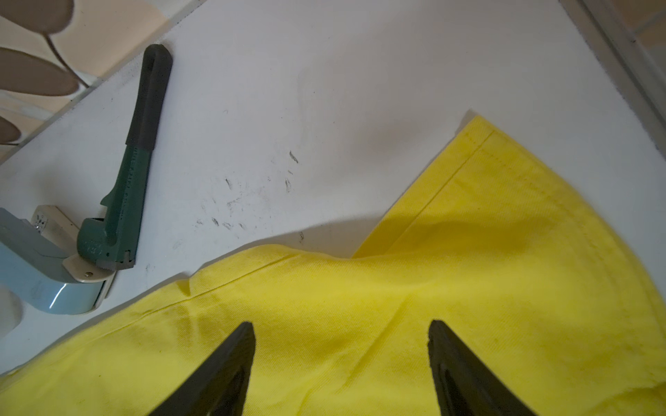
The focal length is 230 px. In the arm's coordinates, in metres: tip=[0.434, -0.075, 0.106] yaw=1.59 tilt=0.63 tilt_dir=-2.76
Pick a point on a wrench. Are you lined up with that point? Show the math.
Wrench: pixel (122, 201)
Going straight down, the gripper lands at: (365, 289)
Error right in the image ≈ -0.244 m
Error up in the image ≈ 0.068 m
Image right, in the arm's axes = (cos(yaw), sin(yaw)) = (cos(1.59), sin(1.59)) = (-0.019, 1.000)
Image up, in the arm's axes = (-sin(yaw), cos(yaw)) = (-1.000, -0.019)
Move = error right × image right + error up × image up = -0.244 × (-0.019, 1.000) + 0.068 × (-1.000, -0.019) = (-0.063, -0.245) m
New position = tip + move = (0.434, -0.075) + (-0.063, -0.245) = (0.371, -0.320) m
Distance to move = √((-0.063)² + (-0.245)²) = 0.253 m
Lined up (within 0.02 m)? 0.253 ≥ 0.02, so no
